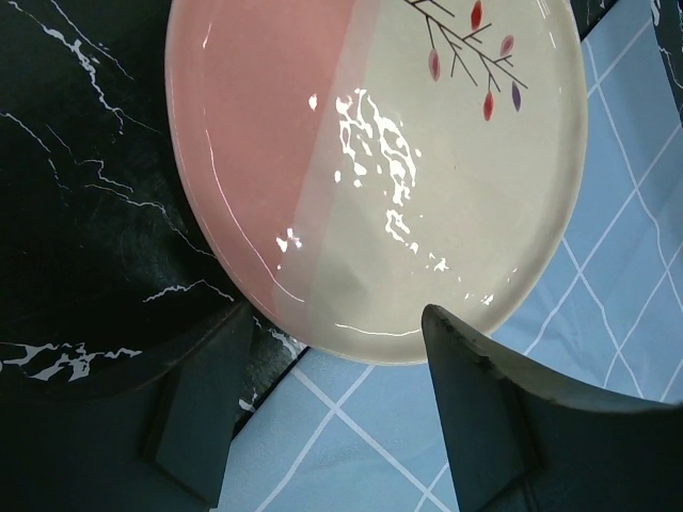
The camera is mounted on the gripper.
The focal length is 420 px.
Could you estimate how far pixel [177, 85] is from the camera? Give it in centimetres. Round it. ~13 cm.
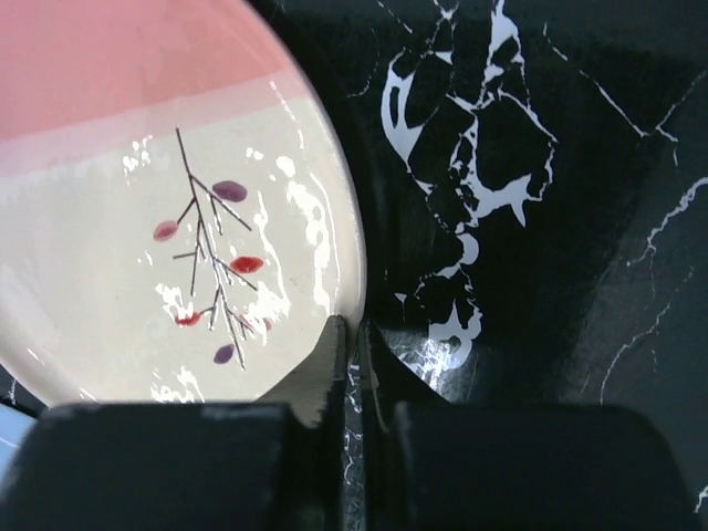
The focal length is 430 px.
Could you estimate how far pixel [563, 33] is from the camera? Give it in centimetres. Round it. ~11 cm.
